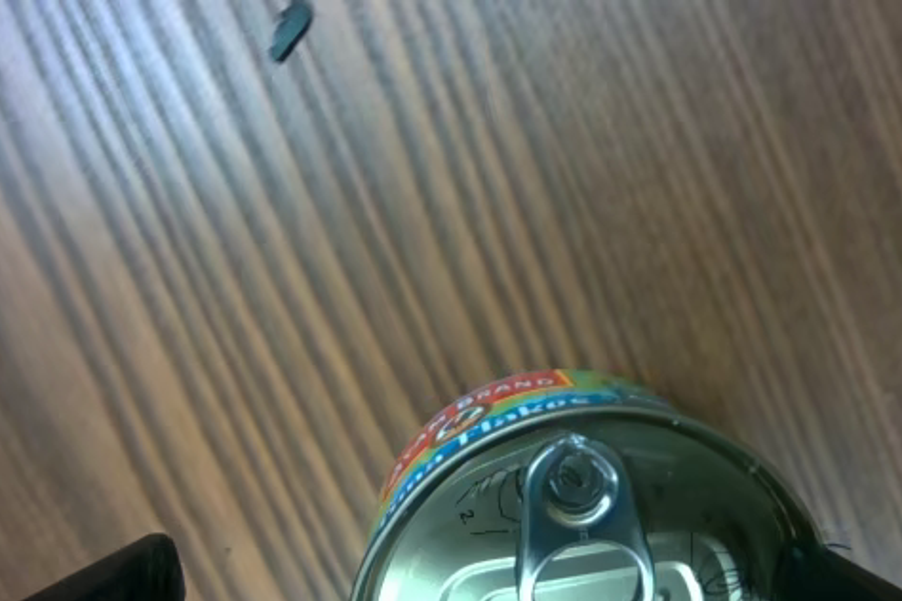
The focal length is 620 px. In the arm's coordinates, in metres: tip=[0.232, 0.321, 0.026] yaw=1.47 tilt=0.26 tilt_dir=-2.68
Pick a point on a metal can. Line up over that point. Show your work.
Metal can: at (571, 554)
Going straight down, the gripper lands at: (478, 566)
Gap right in the image ≈ 0.014 m
Gap up in the image ≈ 0.005 m
Image right, in the arm's axes = (cos(yaw), sin(yaw)) = (cos(1.47), sin(1.47)) = (0.101, 0.995)
Image up, in the arm's axes = (-sin(yaw), cos(yaw)) = (-0.995, 0.101)
Move = gap right × image right + gap up × image up = 0.014 × (0.101, 0.995) + 0.005 × (-0.995, 0.101) = (-0.004, 0.014) m
Target = tip + move = (0.232, 0.321) + (-0.004, 0.014) = (0.228, 0.335) m
Distance to move = √((-0.004)² + 0.014²) = 0.015 m
Lined up before moving (within 0.02 m)? 0.015 < 0.02, so yes
